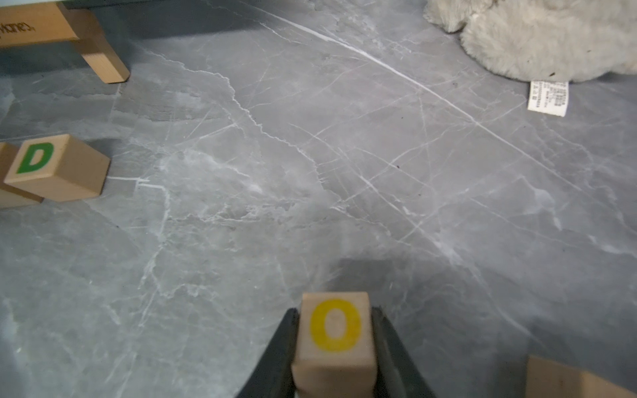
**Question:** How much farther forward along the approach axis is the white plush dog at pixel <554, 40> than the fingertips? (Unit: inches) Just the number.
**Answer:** 4.2

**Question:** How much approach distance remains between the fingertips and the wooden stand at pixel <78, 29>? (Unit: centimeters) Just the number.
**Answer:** 12.7

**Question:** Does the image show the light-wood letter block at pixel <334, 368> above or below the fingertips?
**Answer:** below

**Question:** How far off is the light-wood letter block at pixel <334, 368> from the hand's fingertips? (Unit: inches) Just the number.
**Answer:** 1.0

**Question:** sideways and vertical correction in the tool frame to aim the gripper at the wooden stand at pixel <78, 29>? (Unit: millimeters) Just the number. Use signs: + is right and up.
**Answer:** (-178, 115)

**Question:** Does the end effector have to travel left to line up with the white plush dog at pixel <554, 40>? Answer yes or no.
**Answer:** no

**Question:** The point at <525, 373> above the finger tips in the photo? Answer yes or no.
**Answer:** no

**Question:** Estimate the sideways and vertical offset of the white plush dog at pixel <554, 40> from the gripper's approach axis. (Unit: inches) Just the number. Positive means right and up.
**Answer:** (5.7, 4.2)

